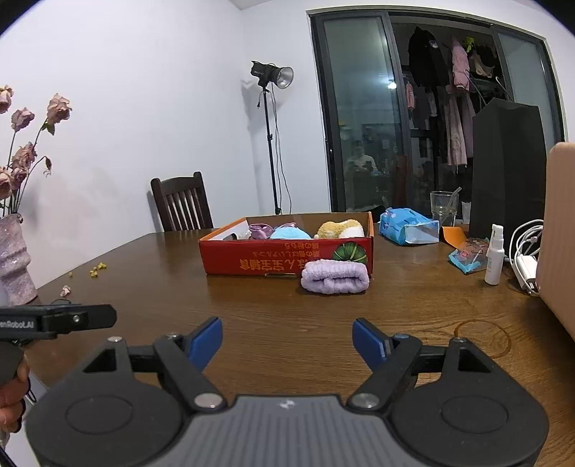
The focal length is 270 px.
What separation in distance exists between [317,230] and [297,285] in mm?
253

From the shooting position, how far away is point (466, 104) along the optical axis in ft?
7.268

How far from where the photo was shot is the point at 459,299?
0.328m

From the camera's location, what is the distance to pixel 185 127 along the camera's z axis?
125.4 centimetres

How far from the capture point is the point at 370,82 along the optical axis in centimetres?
174.1

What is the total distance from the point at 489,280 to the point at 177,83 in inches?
61.57

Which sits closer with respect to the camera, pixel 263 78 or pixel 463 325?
pixel 463 325

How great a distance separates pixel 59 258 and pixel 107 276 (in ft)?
0.958

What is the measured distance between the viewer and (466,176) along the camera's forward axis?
2.809 metres

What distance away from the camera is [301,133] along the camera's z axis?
1910mm

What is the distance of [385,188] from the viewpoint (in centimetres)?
207.8

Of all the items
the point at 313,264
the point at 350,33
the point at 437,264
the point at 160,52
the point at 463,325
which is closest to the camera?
the point at 463,325

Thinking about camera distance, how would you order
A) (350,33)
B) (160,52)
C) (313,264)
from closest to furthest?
(313,264) < (160,52) < (350,33)

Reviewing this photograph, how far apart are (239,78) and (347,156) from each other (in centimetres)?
109.6

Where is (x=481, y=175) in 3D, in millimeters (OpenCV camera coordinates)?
(469, -206, 503)

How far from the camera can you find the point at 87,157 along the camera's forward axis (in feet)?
2.344

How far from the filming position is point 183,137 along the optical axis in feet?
4.118

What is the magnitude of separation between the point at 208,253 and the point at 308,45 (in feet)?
6.833

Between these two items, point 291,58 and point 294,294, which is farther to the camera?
point 291,58

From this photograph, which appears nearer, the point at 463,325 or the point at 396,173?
the point at 463,325

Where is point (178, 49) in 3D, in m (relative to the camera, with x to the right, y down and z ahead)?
(-0.619, -1.189, 1.061)

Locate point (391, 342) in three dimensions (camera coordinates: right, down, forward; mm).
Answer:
(41, 33, 97)

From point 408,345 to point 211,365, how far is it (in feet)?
0.781
